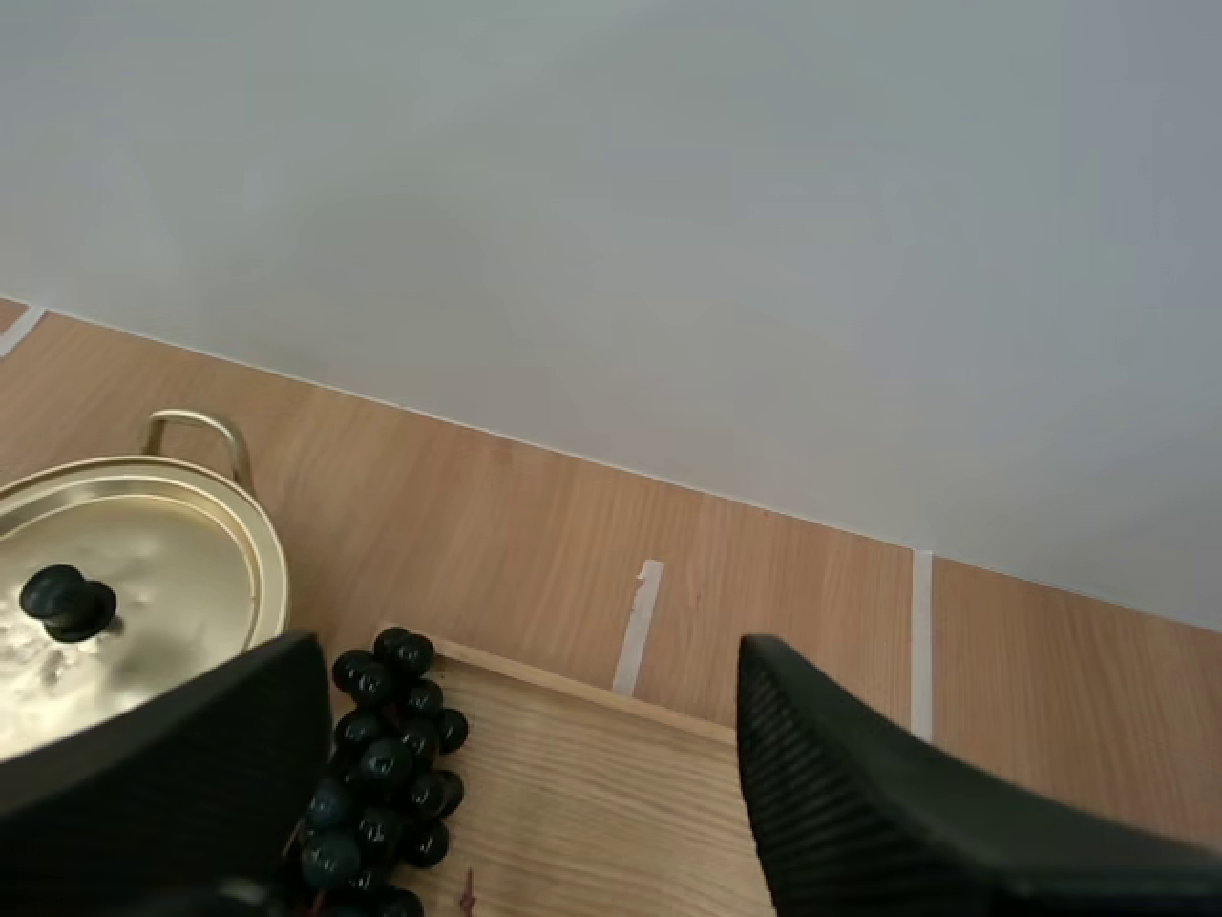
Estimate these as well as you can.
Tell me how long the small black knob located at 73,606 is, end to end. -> Approx. 3.4 cm.
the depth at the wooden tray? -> Approx. 35.8 cm.
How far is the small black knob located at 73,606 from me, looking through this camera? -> Approx. 29.6 cm.
